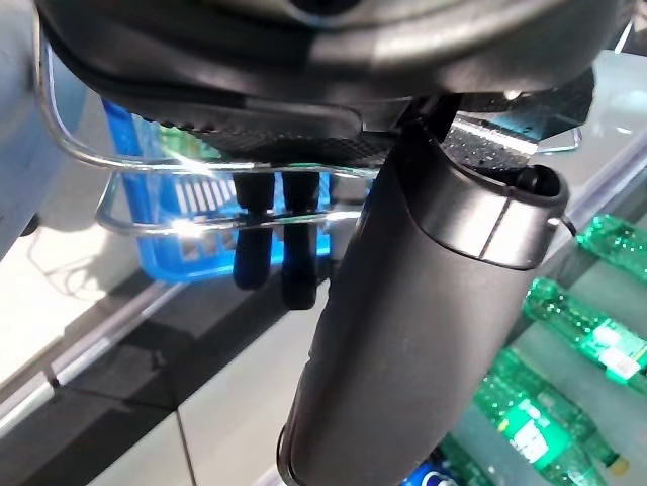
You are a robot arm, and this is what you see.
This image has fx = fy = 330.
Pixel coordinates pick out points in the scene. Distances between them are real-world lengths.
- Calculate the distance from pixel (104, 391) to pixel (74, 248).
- The distance is about 31.0cm.
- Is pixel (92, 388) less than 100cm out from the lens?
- yep
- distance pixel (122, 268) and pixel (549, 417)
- Estimated: 77.6cm.
